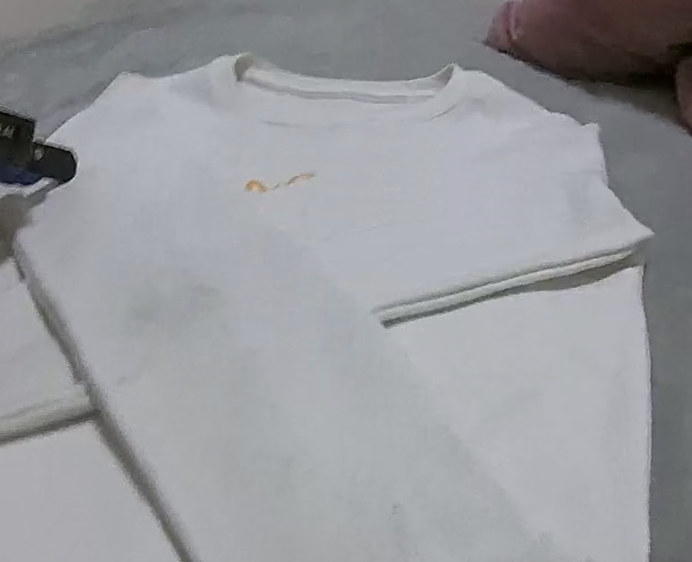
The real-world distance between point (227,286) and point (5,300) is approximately 3.9 inches.
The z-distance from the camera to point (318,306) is 9.4 inches.
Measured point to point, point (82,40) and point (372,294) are 19.2 inches apart.
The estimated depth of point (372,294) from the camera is 9.8 inches.
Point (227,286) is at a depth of 10.0 inches.
